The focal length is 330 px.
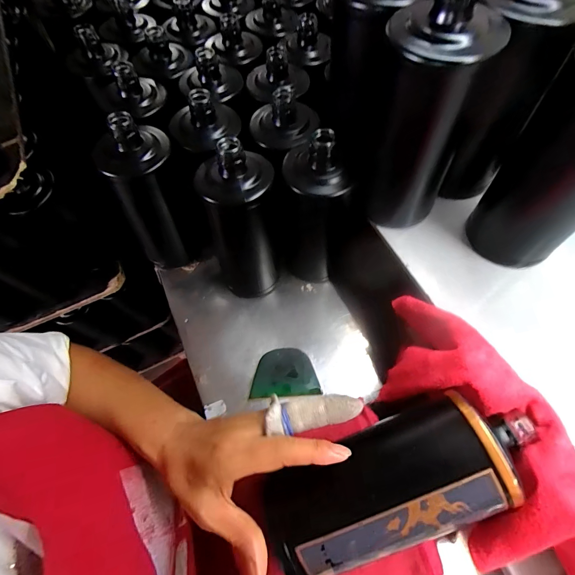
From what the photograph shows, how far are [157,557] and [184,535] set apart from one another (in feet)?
0.269

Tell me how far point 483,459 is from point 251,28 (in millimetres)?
567

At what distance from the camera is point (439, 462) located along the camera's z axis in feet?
0.727

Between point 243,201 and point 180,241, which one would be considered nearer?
point 243,201

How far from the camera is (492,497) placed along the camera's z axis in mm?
210

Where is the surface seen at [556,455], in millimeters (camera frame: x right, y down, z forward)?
(182, 114, 223)

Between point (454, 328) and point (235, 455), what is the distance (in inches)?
7.85

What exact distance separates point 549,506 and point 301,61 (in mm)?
506

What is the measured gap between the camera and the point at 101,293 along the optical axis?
22.22 inches

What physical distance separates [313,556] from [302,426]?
0.275 feet

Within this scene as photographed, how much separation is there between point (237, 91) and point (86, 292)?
41.0 cm

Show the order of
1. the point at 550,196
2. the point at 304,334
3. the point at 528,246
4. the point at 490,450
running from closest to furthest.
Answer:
1. the point at 490,450
2. the point at 550,196
3. the point at 528,246
4. the point at 304,334

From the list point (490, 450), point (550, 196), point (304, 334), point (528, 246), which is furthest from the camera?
point (304, 334)

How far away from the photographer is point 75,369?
0.325 m

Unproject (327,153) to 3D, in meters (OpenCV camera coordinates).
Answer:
(0.036, -0.120, 0.294)

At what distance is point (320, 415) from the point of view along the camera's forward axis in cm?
22.7

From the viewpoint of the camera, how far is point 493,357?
0.819 feet

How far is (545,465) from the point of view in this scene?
224mm

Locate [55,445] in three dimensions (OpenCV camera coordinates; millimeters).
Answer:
(-174, 118, 246)

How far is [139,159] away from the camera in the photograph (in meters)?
0.330

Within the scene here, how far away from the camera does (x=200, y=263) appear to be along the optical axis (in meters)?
0.473

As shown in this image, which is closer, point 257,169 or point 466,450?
point 466,450

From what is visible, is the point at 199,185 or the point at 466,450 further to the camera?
the point at 199,185
